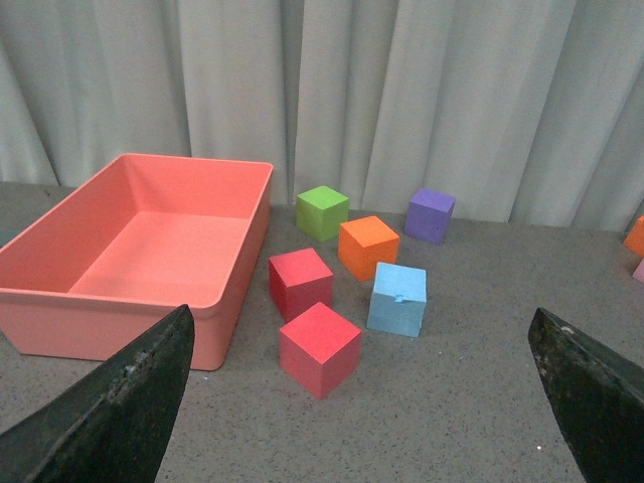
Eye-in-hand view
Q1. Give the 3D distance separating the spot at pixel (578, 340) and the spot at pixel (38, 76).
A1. The distance is about 84.0 cm.

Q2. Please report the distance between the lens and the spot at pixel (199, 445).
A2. Roughly 35.3 cm.

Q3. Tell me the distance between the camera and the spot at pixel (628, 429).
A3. 7.1 cm, roughly.

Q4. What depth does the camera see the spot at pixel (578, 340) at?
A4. Somewhere near 8.4 cm.

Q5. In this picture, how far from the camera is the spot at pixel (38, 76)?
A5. Depth: 66.4 cm.

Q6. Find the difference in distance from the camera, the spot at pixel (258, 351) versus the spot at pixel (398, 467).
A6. I'd say 10.0 cm.

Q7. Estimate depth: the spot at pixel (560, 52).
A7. Estimated at 58.7 cm.

